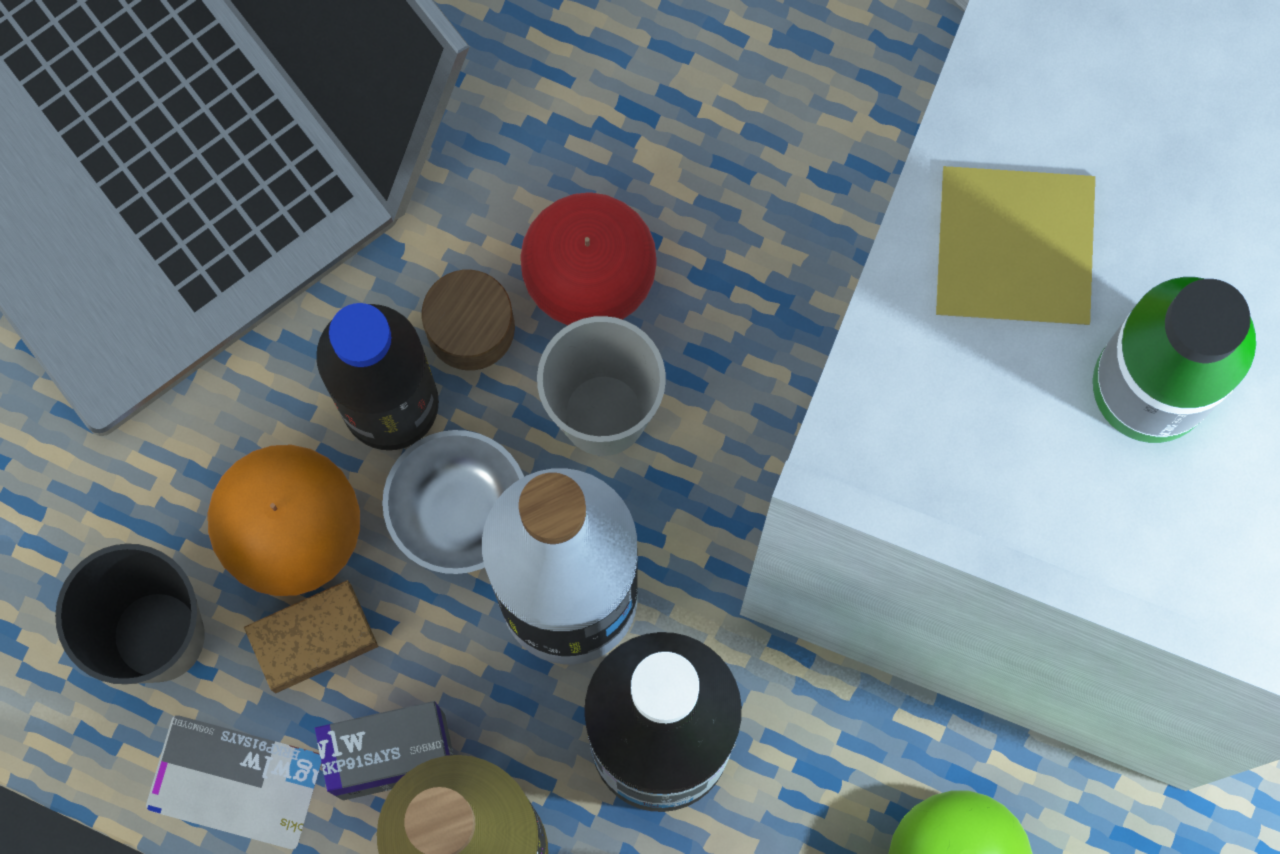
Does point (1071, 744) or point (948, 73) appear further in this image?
point (1071, 744)

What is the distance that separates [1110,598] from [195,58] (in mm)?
685

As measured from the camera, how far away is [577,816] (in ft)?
4.914

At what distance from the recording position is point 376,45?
144.8 cm

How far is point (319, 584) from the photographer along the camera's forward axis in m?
1.483

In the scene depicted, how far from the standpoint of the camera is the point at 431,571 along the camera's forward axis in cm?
152.4

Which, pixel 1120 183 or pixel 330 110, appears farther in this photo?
pixel 330 110

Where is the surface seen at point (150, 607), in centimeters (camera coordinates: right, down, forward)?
(-27.0, 10.0, 151.6)

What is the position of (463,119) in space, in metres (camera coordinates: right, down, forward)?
(-0.101, -0.176, 1.575)

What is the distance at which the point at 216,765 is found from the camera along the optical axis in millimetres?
1502

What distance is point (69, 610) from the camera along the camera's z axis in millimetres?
1436

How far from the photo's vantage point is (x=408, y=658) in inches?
59.63

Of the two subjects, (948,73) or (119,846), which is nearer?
(948,73)

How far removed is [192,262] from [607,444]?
27.0cm

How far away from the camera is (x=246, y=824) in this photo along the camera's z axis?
4.908 feet

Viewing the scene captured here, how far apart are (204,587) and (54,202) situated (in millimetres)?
236

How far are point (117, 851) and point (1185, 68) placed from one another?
1231 mm
